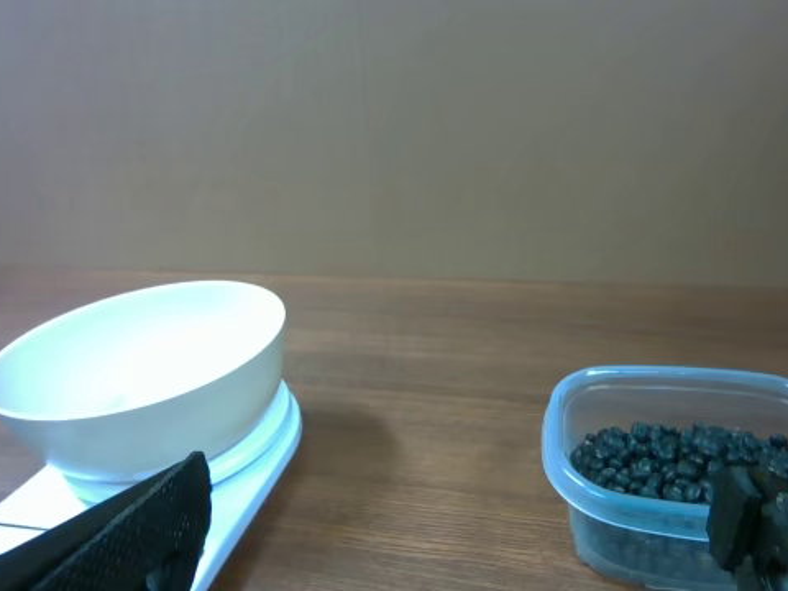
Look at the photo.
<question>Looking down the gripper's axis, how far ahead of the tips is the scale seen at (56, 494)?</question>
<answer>6.6 inches.</answer>
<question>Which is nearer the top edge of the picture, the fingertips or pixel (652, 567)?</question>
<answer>The fingertips.</answer>
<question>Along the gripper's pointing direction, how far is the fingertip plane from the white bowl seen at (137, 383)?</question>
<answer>10.0 inches.</answer>
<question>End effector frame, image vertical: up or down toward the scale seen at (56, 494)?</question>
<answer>Down.</answer>
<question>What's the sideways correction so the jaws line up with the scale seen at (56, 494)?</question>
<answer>9.9 inches left.</answer>
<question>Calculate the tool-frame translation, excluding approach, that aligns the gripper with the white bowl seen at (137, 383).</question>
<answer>9.7 inches left, then 5.9 inches down.</answer>
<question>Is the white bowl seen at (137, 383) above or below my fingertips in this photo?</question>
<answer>Above.</answer>
